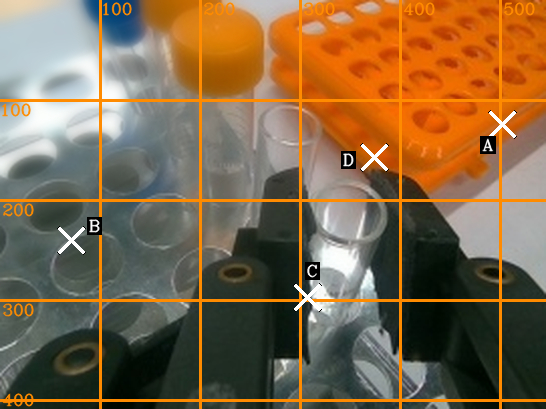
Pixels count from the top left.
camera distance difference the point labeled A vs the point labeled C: 13.3 cm
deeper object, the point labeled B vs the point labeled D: the point labeled D
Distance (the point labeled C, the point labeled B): 7.5 cm
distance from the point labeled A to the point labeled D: 6.8 cm
